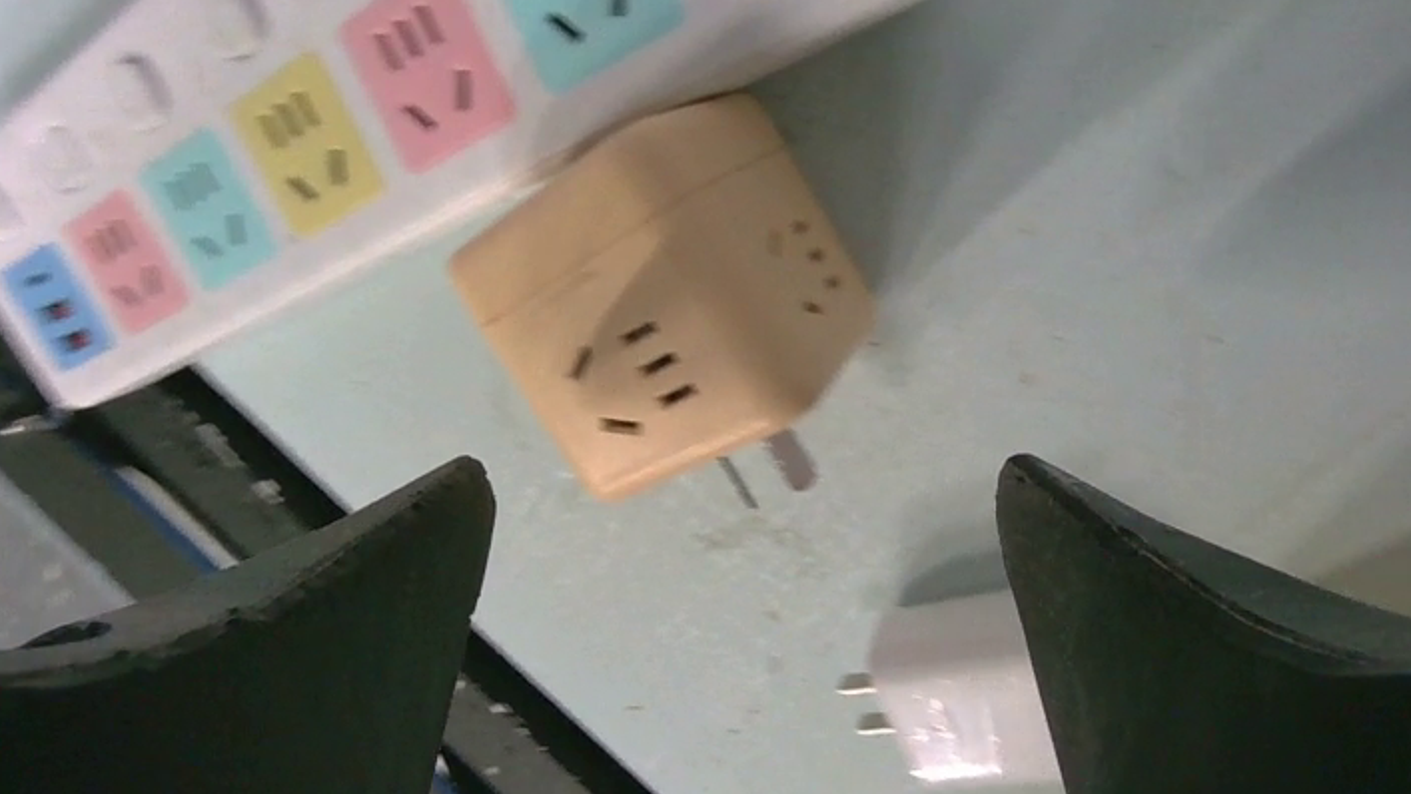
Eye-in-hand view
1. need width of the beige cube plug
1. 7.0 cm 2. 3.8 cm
1. 7.0 cm
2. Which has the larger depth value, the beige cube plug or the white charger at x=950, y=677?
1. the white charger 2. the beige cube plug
1. the white charger
